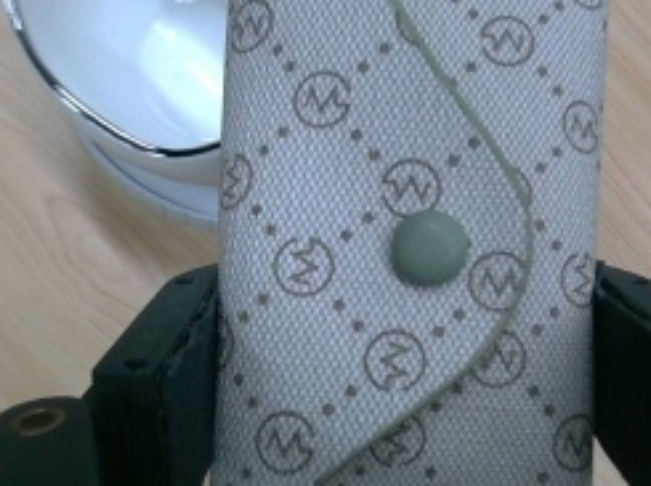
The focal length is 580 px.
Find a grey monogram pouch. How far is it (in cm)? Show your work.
Location: (410, 232)
Opposite edges: (222, 243), (593, 256)
Span in the image = √((593 − 222)² + (256 − 243)²) = 371 px
Real span ≈ 5.4 cm
Distance from the camera = focal length × real span ÷ span in the image = 580 × 5.4 ÷ 371 = 8.4 cm
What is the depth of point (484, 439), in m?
0.082
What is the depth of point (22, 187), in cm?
23.4
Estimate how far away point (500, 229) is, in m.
0.081
